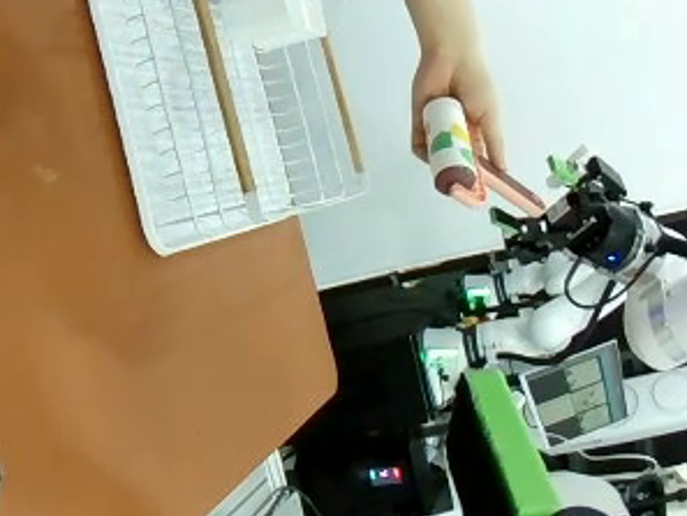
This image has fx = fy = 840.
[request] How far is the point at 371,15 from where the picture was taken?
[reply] 222.9 centimetres.
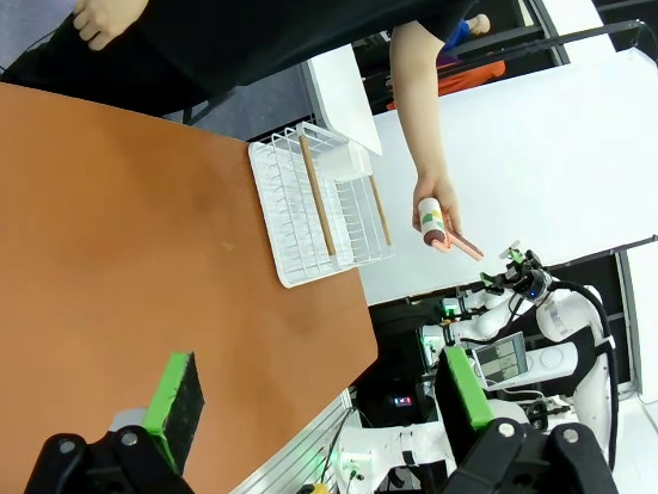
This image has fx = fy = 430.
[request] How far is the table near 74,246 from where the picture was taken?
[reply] 42.3 centimetres.
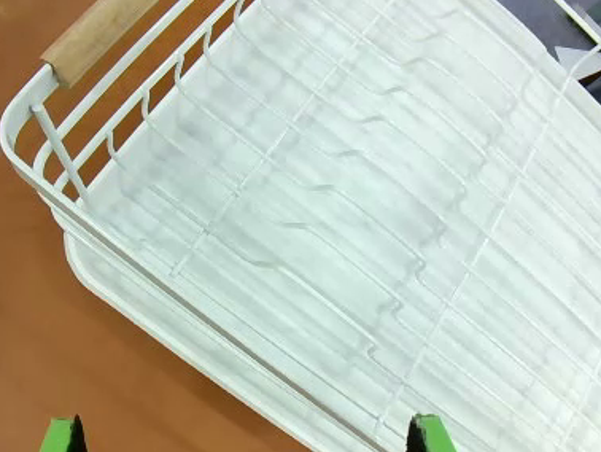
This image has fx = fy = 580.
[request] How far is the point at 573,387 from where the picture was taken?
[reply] 34.1 centimetres.
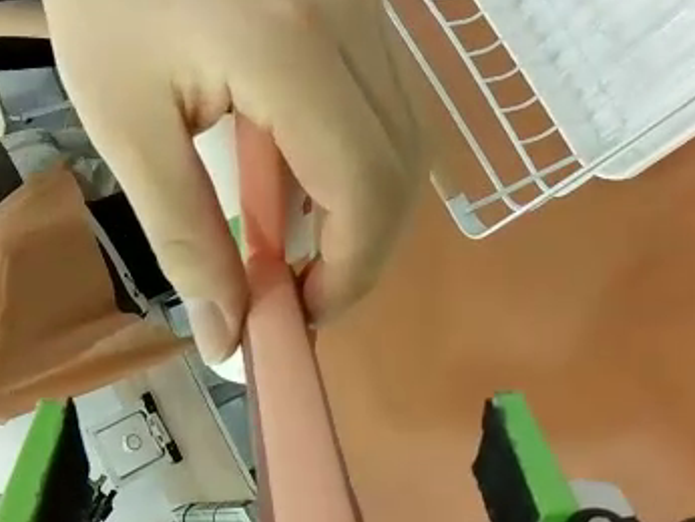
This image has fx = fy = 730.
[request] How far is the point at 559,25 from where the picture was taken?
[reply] 48.6 centimetres.
